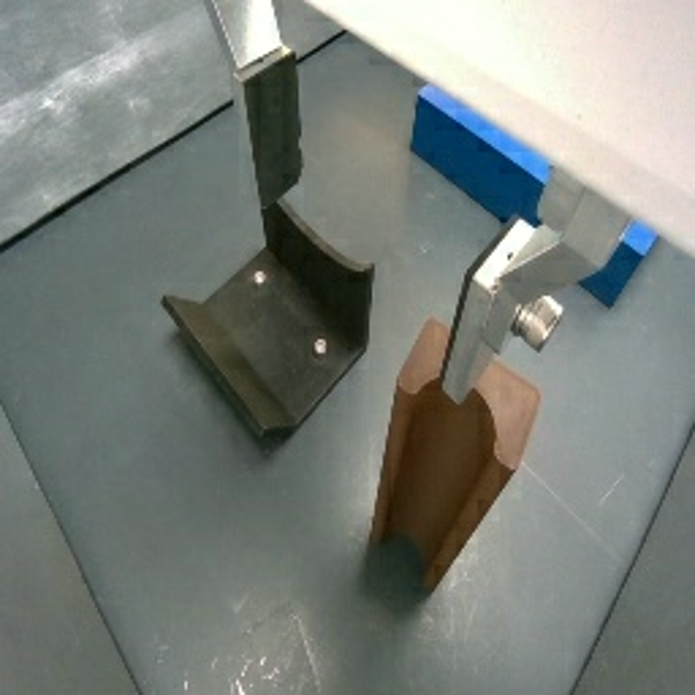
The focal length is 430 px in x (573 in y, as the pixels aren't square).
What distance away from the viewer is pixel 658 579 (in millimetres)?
252

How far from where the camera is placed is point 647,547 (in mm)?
268

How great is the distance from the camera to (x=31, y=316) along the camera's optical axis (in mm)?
356

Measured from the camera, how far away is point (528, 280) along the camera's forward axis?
10.6cm

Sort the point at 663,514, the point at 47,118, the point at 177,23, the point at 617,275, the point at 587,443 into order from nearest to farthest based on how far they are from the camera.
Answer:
the point at 663,514, the point at 587,443, the point at 617,275, the point at 47,118, the point at 177,23

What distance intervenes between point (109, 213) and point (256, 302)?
17.9cm

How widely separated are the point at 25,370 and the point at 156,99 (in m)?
0.24

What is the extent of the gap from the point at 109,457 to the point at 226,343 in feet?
0.34

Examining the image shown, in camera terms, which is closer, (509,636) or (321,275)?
(509,636)

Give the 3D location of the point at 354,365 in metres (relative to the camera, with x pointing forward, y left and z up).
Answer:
(0.338, -0.012, -0.011)

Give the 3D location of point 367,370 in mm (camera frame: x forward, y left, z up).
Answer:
(336, -22, -14)

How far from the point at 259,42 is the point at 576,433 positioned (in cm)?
29.8

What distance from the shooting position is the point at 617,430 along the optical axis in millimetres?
315

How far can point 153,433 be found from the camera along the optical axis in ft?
1.02

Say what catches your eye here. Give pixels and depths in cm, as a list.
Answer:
- U-shaped notch [272, 332]: 34.1 cm

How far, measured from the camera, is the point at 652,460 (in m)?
0.30

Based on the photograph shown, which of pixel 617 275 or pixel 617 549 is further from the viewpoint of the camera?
pixel 617 275

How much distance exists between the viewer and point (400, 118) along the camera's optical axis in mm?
480
